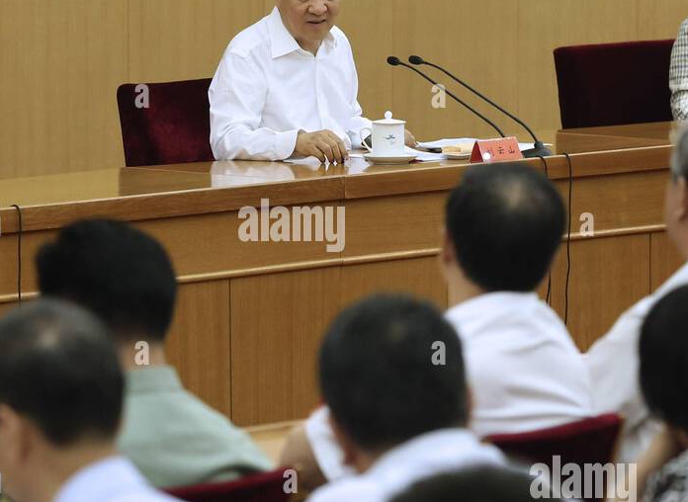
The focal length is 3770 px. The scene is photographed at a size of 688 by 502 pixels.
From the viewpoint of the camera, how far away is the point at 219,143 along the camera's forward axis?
10.5 meters

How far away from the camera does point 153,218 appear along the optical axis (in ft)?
28.4

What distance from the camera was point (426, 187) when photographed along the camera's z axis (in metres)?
9.44

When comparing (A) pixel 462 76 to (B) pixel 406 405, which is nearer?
(B) pixel 406 405

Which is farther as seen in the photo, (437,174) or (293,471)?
(437,174)

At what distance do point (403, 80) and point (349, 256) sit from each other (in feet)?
20.0

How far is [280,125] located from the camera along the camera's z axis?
1110cm

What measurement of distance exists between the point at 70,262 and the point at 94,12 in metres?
8.78

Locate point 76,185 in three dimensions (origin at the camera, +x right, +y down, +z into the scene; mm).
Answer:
(-658, -162, 9258)

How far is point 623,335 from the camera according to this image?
5721 mm

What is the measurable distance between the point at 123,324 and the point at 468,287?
3.06 feet

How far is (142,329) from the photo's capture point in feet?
16.7

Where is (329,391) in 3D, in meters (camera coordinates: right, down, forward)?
(-0.02, 0.15, 4.14)

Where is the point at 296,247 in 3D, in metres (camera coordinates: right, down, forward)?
(-0.11, -0.01, 9.02)

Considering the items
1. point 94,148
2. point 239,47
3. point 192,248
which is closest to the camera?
point 192,248

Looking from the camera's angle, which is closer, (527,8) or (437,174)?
(437,174)

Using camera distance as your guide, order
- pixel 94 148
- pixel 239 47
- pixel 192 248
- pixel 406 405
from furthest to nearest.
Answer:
pixel 94 148
pixel 239 47
pixel 192 248
pixel 406 405

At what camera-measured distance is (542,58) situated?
631 inches

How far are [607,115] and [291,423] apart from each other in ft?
16.6

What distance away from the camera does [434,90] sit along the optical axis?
50.8ft

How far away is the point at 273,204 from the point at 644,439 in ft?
11.3

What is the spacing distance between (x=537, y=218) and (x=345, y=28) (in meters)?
9.22

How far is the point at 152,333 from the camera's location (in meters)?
5.09
